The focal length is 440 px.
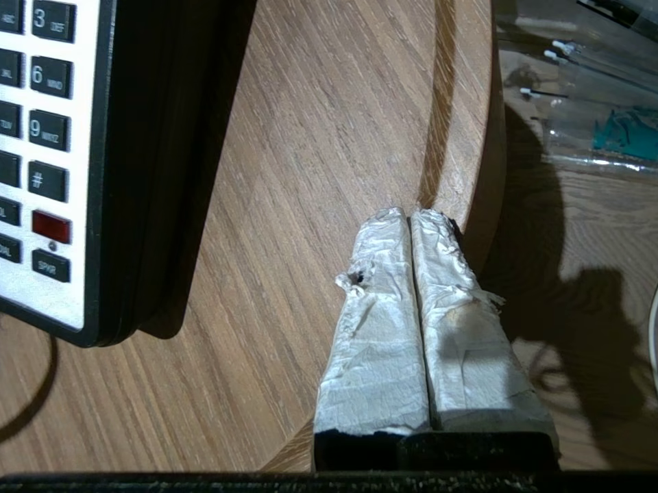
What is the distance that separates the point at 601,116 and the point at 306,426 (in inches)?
22.52

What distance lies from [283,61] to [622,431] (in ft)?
2.44

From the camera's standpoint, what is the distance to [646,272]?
0.58 meters

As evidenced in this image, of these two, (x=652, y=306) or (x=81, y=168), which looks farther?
(x=652, y=306)

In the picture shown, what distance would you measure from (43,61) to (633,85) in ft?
1.84

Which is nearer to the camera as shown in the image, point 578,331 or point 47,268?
point 47,268

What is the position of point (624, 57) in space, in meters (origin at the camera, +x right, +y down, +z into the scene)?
(0.325, -0.209, 0.458)

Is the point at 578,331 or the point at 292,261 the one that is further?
the point at 578,331

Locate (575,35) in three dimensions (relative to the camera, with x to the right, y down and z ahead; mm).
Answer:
(295, -253, 505)

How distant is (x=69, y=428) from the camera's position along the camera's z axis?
0.19 meters

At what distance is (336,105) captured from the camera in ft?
0.46

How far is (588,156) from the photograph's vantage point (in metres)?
0.59

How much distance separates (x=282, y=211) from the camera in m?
0.15

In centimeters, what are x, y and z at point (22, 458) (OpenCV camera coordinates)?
(-13.1, 9.1, 20.1)

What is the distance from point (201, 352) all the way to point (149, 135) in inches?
3.02

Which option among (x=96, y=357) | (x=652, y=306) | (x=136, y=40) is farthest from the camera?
(x=652, y=306)

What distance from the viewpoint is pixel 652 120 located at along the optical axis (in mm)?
486

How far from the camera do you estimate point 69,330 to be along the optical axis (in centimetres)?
14.6

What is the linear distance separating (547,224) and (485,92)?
1.921 ft

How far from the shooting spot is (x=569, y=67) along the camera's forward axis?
53.0 cm

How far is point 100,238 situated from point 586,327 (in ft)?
2.22

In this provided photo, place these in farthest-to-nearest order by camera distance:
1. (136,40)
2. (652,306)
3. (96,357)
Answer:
(652,306) → (96,357) → (136,40)

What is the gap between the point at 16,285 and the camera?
153 millimetres
